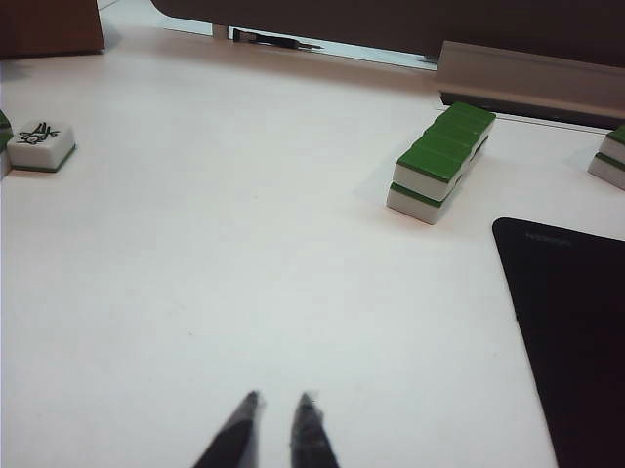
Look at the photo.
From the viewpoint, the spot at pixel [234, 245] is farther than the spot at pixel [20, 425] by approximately 11 cm.
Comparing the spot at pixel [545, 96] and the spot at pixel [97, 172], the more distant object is the spot at pixel [545, 96].
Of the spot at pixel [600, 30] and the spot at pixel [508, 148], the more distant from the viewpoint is the spot at pixel [600, 30].
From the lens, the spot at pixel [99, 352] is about 23 cm away.
